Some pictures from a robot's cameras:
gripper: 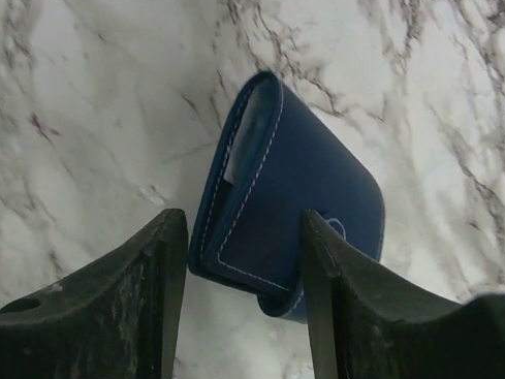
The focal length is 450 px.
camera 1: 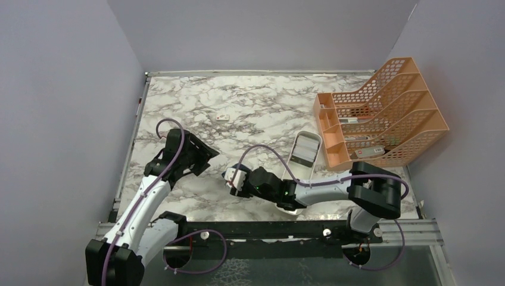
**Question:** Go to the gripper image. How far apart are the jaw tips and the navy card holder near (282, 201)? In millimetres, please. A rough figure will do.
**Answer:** 21 millimetres

